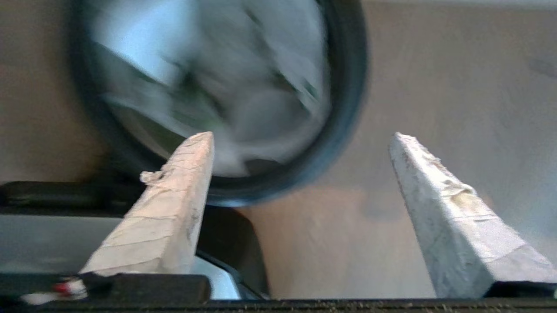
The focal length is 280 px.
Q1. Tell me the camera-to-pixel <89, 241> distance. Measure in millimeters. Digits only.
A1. 359

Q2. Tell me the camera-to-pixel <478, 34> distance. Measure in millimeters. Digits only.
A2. 485

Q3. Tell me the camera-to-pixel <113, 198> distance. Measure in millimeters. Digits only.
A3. 381

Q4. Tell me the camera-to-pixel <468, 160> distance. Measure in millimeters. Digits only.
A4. 574

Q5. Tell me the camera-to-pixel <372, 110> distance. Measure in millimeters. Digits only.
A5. 543

